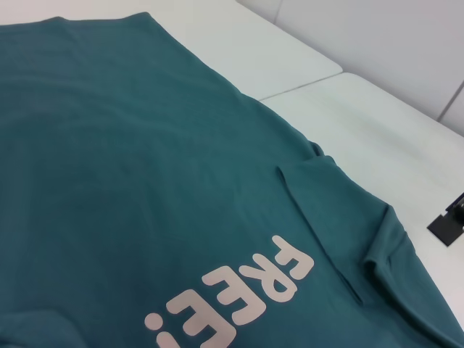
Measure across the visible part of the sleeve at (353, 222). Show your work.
True span ≈ 22.4 cm
Endpoints: (313, 159), (424, 334)
Apparent span = √((424 − 313)² + (334 − 159)²) = 207 px
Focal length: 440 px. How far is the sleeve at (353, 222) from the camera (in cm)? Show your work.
Depth = focal length × true span / apparent span = 440 × 22.4 / 207 = 47.6 cm
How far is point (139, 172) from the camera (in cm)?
44.4
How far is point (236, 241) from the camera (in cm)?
40.9
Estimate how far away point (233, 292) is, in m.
0.364
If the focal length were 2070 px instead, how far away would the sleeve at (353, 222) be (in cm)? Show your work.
Depth = focal length × true span / apparent span = 2070 × 22.4 / 207 = 224.0 cm
